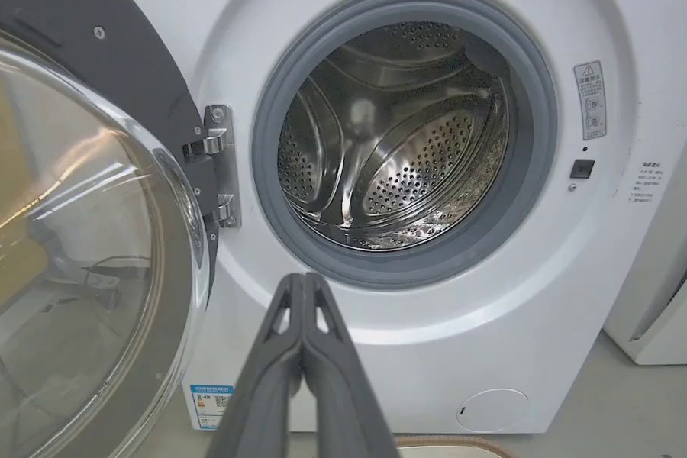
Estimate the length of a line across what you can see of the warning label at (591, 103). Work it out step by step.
True size ≈ 7.8 cm
Edge pixels: (587, 63), (596, 137)
Size in pixels = √((596 − 587)² + (137 − 63)²) = 75 px
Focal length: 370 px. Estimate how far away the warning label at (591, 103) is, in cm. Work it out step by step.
Distance from the camera = focal length × true size / size in pixels = 370 × 7.8 / 75 = 38.5 cm
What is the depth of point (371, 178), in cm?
79.6
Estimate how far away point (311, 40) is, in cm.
35.8
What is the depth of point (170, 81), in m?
0.30
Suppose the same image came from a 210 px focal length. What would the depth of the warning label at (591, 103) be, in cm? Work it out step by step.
Distance from the camera = focal length × true size / size in pixels = 210 × 7.8 / 75 = 21.8 cm
